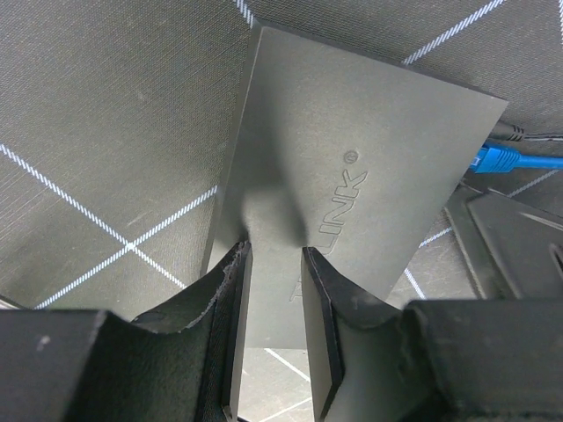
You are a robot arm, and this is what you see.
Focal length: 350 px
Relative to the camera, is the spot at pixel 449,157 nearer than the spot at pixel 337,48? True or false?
false

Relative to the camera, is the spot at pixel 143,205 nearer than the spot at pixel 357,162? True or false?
false

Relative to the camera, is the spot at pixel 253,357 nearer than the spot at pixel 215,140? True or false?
false

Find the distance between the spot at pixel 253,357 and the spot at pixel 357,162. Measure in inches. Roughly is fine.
7

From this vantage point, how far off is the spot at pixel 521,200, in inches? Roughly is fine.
8

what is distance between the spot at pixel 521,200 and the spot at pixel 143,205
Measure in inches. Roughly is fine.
8

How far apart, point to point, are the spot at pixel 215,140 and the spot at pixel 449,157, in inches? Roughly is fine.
4

